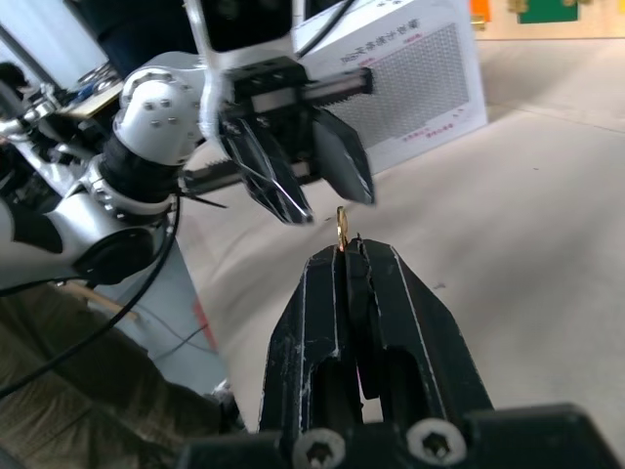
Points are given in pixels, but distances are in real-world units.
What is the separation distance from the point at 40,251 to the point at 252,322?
0.169m

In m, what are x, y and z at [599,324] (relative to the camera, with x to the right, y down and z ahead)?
(0.166, 0.052, 0.217)

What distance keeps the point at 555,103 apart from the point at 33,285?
498 mm

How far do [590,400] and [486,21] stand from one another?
0.450m

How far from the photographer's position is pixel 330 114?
178mm

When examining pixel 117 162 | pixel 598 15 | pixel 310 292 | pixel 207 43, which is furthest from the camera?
pixel 598 15

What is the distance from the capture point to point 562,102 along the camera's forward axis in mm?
371

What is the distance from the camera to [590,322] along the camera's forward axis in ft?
0.719

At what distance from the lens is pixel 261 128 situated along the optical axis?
0.170 meters

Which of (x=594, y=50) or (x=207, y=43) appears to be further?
(x=594, y=50)

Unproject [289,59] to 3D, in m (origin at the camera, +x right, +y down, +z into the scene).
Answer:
(-0.009, -0.086, 0.190)

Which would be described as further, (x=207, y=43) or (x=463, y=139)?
(x=463, y=139)

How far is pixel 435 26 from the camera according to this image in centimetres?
32.0

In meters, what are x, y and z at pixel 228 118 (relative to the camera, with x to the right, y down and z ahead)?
(-0.036, -0.052, 0.176)

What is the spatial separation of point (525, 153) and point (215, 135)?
0.930ft

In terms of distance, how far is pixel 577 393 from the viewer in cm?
19.9

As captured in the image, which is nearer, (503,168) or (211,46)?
(211,46)

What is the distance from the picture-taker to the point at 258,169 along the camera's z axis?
0.549 feet

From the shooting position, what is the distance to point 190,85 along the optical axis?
23.6 centimetres

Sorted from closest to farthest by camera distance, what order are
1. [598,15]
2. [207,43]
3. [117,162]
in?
[207,43] < [117,162] < [598,15]

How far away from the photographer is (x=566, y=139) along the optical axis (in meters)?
0.336

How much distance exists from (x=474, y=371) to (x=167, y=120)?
9.86 inches

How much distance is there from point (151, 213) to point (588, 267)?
0.322m
